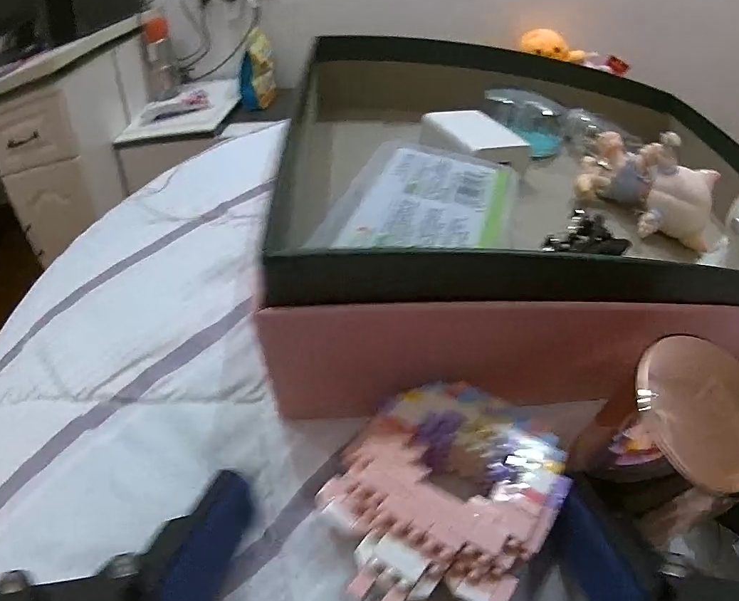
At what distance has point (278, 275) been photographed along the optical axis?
8.9 cm

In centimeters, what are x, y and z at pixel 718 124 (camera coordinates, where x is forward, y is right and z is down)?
(113.3, 124.4, -70.4)

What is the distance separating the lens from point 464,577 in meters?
0.08

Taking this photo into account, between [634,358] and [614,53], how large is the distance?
1.42m

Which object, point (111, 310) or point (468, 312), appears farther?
point (111, 310)

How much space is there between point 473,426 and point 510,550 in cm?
3.1

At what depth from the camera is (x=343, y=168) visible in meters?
0.22

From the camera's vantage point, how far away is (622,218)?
0.681ft

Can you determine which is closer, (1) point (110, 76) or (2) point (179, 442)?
(2) point (179, 442)

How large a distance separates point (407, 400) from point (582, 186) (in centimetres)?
16.4

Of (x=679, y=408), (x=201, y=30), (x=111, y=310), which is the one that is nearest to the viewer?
(x=679, y=408)

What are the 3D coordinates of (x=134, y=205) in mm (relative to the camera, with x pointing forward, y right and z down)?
(206, -124, -53)

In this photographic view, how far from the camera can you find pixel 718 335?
0.11 m

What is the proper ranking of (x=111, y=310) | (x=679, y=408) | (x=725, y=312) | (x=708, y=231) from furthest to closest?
(x=708, y=231), (x=111, y=310), (x=725, y=312), (x=679, y=408)

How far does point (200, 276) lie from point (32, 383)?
0.08 meters

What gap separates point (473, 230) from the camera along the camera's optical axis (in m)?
0.13

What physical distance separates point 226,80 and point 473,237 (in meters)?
1.33

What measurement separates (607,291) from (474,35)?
51.13 inches

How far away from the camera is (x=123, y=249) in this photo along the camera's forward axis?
7.06 inches

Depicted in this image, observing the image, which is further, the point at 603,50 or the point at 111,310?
the point at 603,50

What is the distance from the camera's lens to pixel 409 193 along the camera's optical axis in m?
0.15

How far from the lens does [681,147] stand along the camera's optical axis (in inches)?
10.39

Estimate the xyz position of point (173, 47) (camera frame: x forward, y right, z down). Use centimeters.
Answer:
(109.9, -60.8, -80.0)
